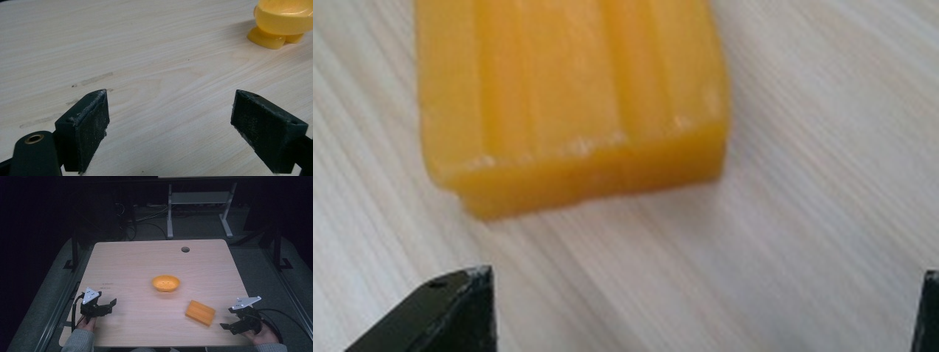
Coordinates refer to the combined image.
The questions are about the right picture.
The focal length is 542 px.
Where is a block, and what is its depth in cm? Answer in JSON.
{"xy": [567, 70], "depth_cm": 12.2}
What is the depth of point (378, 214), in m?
0.148
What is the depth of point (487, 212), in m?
0.139
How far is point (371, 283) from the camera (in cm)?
14.3
